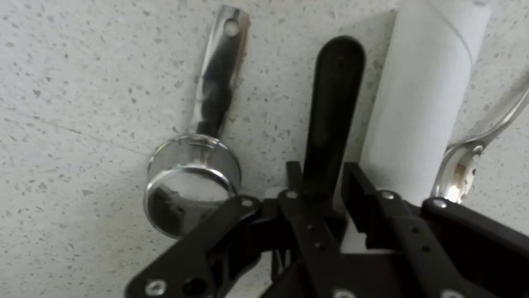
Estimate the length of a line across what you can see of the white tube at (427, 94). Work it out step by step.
Real span ≈ 4.2 cm
Endpoints: (380, 80), (460, 105)
Span in the image = √((460 - 380)² + (105 - 80)²) = 84 px
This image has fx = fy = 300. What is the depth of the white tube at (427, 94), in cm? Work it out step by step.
Depth = focal length · real span / span in the image = 300 · 4.2 / 84 = 15.0 cm
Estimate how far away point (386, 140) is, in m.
0.166
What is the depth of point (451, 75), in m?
0.149
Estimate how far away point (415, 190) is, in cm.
16.7
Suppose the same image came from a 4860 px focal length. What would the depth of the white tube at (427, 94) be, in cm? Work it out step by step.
Depth = focal length · real span / span in the image = 4860 · 4.2 / 84 = 243.0 cm
